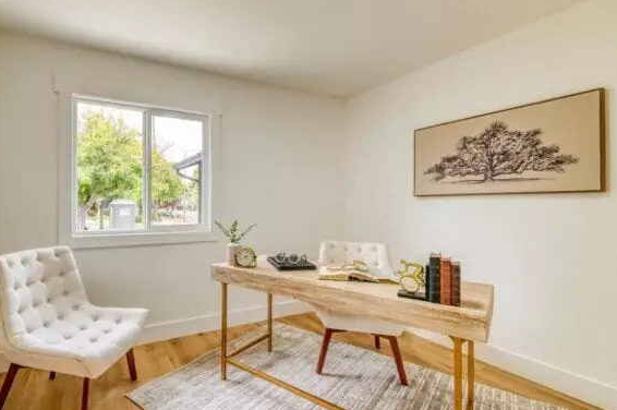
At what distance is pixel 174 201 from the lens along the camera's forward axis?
2898 millimetres

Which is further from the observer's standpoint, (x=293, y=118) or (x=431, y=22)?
(x=293, y=118)

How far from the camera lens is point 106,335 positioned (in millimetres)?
1785

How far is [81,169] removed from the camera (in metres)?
2.41

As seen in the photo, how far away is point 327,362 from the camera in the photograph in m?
2.55

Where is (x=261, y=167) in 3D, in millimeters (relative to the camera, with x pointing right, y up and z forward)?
(-529, 372, 3358)

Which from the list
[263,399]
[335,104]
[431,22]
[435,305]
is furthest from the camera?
[335,104]

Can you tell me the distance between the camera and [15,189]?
209 centimetres

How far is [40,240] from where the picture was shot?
2183 millimetres

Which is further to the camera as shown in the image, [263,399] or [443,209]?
[443,209]

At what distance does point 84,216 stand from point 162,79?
51.6 inches

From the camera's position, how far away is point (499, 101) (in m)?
2.79

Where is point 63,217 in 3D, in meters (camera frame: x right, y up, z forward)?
(-1.85, -0.09, 2.26)

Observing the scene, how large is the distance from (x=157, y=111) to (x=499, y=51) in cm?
265

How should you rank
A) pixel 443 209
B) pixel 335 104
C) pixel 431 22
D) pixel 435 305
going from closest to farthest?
pixel 435 305
pixel 431 22
pixel 443 209
pixel 335 104

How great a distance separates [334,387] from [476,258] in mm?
1505

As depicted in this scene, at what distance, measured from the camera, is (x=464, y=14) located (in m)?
2.43

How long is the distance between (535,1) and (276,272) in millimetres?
2242

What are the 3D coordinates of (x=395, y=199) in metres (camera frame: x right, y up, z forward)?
(0.74, 0.06, 3.47)

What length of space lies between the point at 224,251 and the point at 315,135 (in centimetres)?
158

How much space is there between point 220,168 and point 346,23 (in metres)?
1.52

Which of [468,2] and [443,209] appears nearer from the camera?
[468,2]

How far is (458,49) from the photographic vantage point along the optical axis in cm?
296
